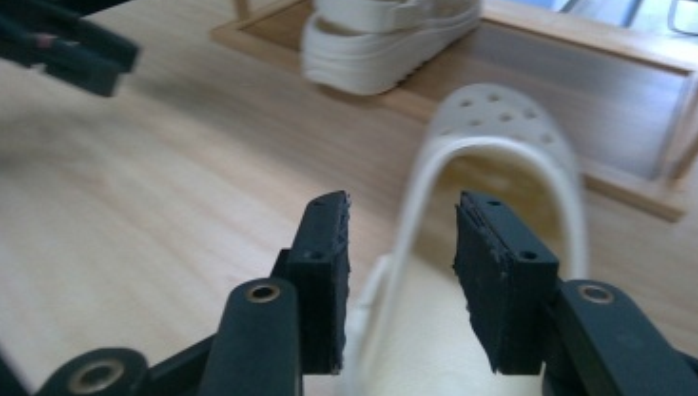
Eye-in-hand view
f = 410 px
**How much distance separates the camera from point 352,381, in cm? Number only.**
20.1

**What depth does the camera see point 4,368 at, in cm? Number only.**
22.1

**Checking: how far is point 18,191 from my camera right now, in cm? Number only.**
30.9

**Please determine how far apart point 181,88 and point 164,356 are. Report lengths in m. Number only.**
0.267

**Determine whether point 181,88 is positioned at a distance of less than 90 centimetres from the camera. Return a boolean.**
True

